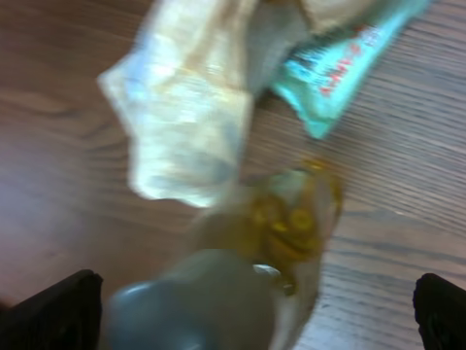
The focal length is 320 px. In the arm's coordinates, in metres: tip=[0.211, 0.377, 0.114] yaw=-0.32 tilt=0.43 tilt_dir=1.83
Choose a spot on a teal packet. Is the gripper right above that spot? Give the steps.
Teal packet: at (320, 74)
Where the gripper would land: (310, 213)
Offset right in the image: about 0.009 m
Offset up in the image: about 0.084 m
Image right, in the arm's axes = (cos(yaw), sin(yaw)) = (cos(-0.32), sin(-0.32)) = (0.949, -0.315)
Image up, in the arm's axes = (-sin(yaw), cos(yaw)) = (0.315, 0.949)
Move = offset right * image right + offset up * image up = 0.009 * (0.949, -0.315) + 0.084 * (0.315, 0.949) = (0.035, 0.077) m
New position = tip + move = (0.211, 0.377) + (0.035, 0.077) = (0.246, 0.454) m
Length of the move = sqrt(0.035^2 + 0.077^2) = 0.085 m
Lined up (within 0.02 m)? 0.085 >= 0.02, so no
